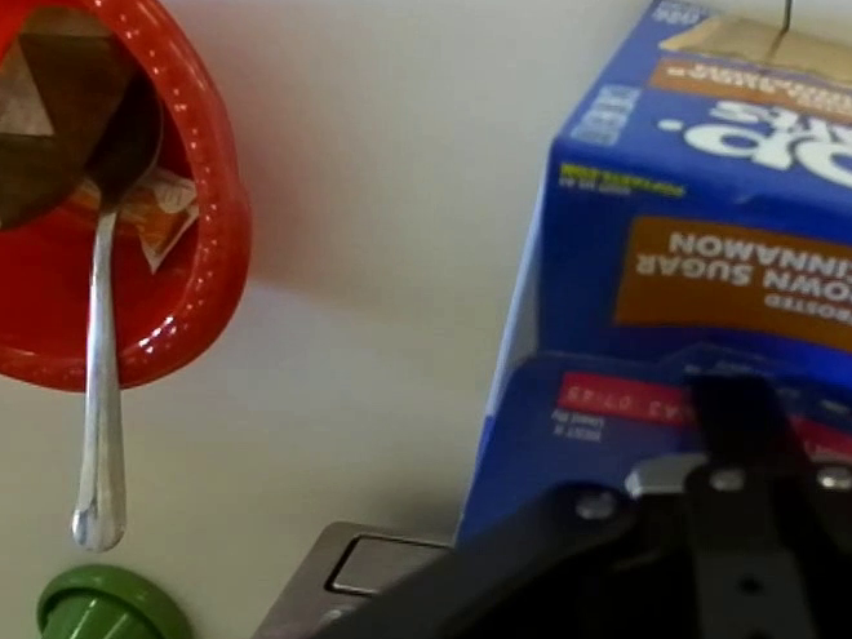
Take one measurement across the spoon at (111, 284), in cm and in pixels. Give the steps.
Real size ≈ 14.5 cm
Endpoints: (87, 548), (131, 83)
Apparent size = √((131 - 87)² + (548 - 83)²) = 467 px
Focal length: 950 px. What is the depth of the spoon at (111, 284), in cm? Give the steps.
Distance = focal length × real size / apparent size = 950 × 14.5 / 467 = 29.5 cm
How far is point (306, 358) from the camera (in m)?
0.342
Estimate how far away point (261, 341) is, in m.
0.343
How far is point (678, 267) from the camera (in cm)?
15.0
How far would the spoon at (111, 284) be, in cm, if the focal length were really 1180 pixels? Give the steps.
Distance = focal length × real size / apparent size = 1180 × 14.5 / 467 = 36.6 cm
